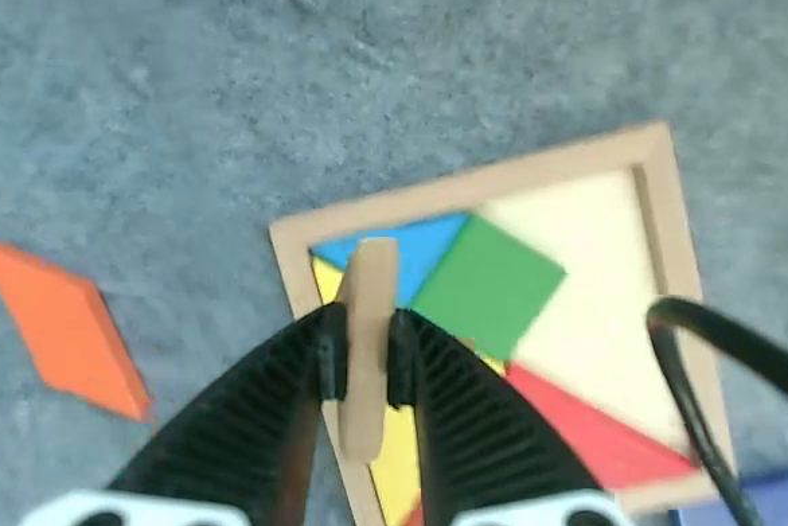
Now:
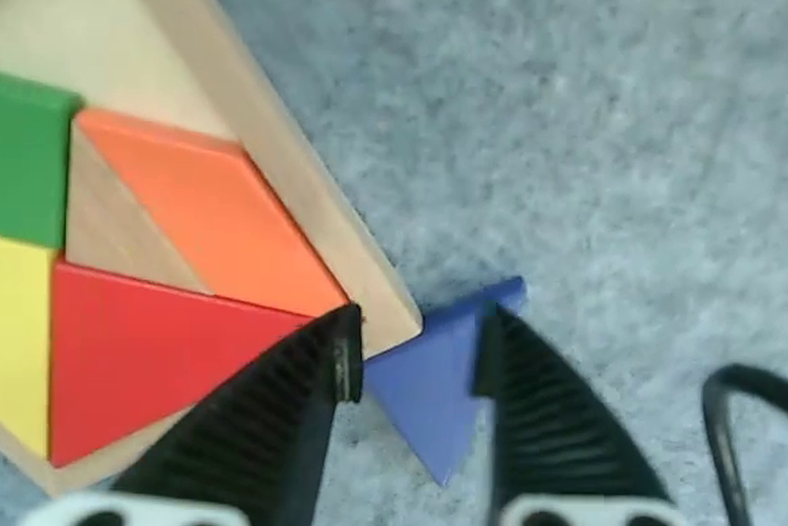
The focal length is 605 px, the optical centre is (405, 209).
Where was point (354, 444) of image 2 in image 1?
out of view
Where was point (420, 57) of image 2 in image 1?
out of view
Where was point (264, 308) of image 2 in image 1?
[638, 449]
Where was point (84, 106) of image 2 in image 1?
[569, 275]
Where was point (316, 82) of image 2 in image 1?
[722, 295]
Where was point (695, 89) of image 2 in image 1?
out of view
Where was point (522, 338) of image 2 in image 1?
on the gripper
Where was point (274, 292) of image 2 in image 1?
[652, 438]
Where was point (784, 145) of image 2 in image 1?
out of view
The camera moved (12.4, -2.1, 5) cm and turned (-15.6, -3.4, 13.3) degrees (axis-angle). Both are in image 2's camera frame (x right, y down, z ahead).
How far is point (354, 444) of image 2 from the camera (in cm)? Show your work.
Same point in image 1: out of view, so can't triangulate
Depth by eye ≈ 17.2 cm
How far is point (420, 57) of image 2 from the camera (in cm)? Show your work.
Same point in image 1: out of view, so can't triangulate
Depth by eye ≈ 12.5 cm
